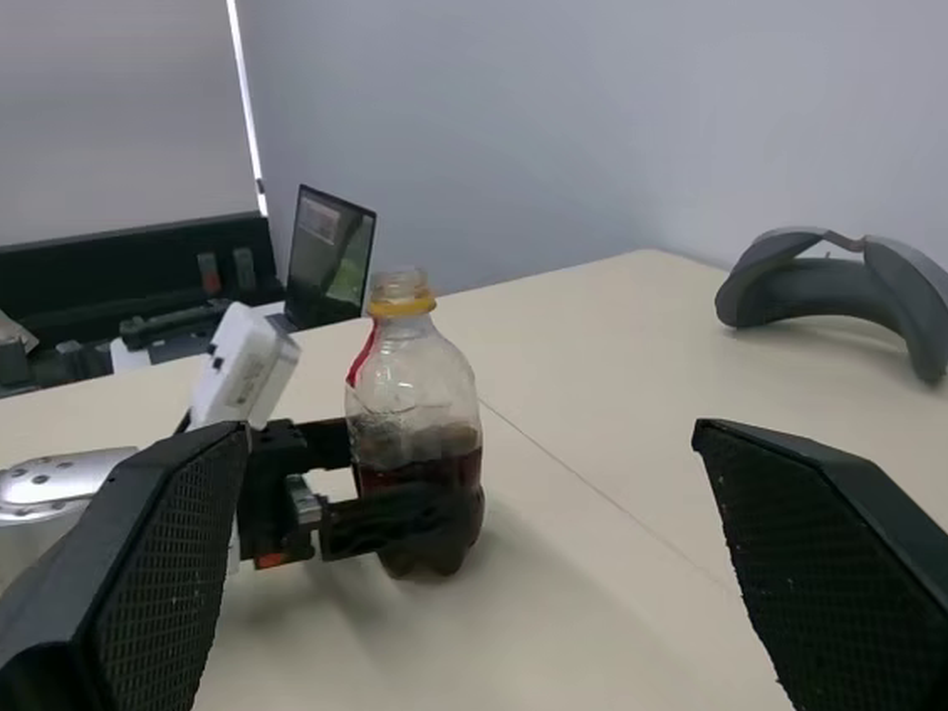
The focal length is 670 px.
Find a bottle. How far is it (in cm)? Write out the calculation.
Position in the image: (411, 396)
Opposite edges: (350, 432), (478, 415)
Size in the image = sqrt((478 - 350)**2 + (432 - 415)**2) = 129 px
Actual size ~ 6.1 cm
Depth = focal length * actual size / size in the image = 670 * 6.1 / 129 = 31.7 cm
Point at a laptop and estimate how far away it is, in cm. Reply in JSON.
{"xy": [334, 228], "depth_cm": 93.1}
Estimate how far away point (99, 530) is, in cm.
6.7
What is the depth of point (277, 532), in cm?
29.9
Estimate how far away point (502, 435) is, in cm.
46.9
